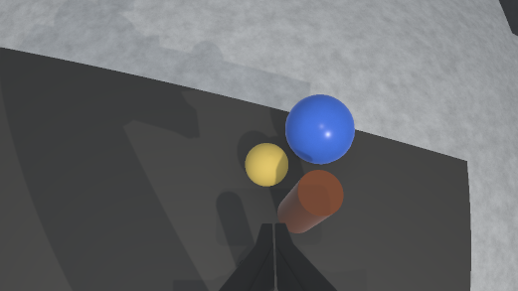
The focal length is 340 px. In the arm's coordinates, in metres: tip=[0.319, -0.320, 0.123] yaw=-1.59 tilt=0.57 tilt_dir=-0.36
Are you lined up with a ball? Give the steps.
Ball: at (266, 164)
Spot straight below the gripper: (249, 262)
Gap right in the image ≈ 0.021 m
Gap up in the image ≈ 0.086 m
Image right, in the arm's axes = (cos(yaw), sin(yaw)) = (cos(-1.59), sin(-1.59)) = (-0.019, -1.000)
Image up, in the arm's axes = (-sin(yaw), cos(yaw)) = (1.000, -0.019)
Move = gap right × image right + gap up × image up = 0.021 × (-0.019, -1.000) + 0.086 × (1.000, -0.019) = (0.086, -0.023) m
New position = tip + move = (0.319, -0.320) + (0.086, -0.023) = (0.405, -0.343) m
Length of the move = √(0.086² + (-0.023)²) = 0.089 m
Lined up (within 0.02 m)? 0.089 ≥ 0.02, so no
